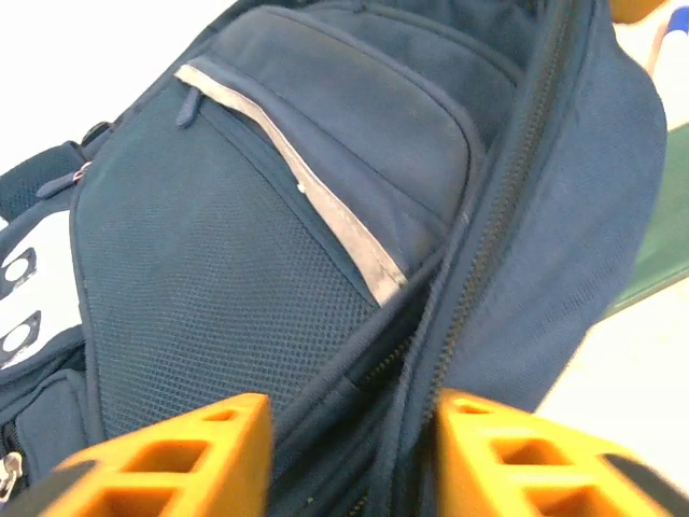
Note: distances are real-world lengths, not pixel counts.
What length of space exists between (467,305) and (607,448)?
0.103 ft

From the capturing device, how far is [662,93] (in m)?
0.271

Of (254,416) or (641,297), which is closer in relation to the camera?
(254,416)

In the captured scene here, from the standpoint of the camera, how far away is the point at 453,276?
83 millimetres

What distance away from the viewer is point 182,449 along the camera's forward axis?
0.239 ft

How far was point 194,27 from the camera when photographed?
0.506m

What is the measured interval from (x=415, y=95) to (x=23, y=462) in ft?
0.721

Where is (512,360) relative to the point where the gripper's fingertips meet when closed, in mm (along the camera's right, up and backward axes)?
(42, 9, -9)

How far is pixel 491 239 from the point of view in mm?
83

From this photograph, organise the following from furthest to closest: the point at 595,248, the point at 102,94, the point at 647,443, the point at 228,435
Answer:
the point at 102,94, the point at 647,443, the point at 595,248, the point at 228,435

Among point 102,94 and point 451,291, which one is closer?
point 451,291

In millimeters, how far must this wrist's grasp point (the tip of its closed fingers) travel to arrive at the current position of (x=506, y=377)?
41

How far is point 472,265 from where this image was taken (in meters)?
0.082

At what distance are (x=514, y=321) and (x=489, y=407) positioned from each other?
28 millimetres

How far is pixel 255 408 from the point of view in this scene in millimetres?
82

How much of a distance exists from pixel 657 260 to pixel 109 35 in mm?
520

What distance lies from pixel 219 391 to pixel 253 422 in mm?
71

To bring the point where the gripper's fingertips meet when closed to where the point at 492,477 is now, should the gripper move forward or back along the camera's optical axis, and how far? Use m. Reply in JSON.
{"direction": "back", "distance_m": 0.035}

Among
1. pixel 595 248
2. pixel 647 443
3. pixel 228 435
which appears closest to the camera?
pixel 228 435

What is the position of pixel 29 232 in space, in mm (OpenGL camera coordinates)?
(-200, 15, -267)

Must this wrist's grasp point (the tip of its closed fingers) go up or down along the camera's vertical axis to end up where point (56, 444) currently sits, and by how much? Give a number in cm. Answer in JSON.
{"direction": "down", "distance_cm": 4.5}

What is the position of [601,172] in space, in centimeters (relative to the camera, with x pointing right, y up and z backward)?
(6.8, 2.2, -10.9)

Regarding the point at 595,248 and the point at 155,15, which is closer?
the point at 595,248

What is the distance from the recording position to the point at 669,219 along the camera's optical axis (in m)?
0.207

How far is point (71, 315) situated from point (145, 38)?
38.7 centimetres

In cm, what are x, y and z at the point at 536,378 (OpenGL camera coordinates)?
(5.2, -3.2, -10.9)

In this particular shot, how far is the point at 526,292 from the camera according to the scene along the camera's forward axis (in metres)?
0.100
